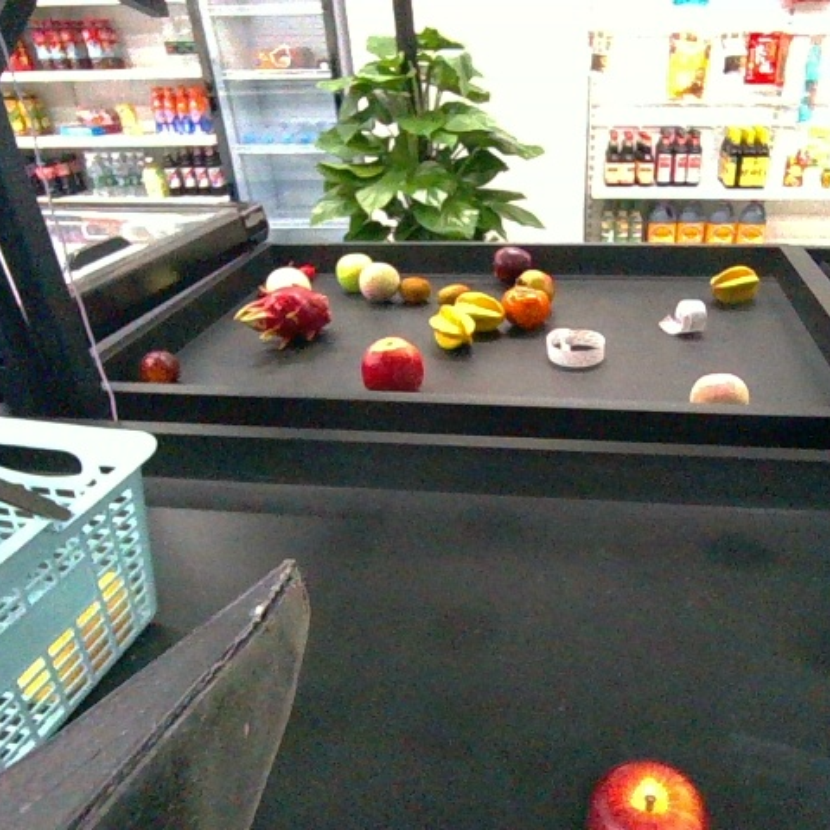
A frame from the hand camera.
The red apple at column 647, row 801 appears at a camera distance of 442 mm.
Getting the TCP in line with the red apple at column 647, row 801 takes 75 mm right and 364 mm down.
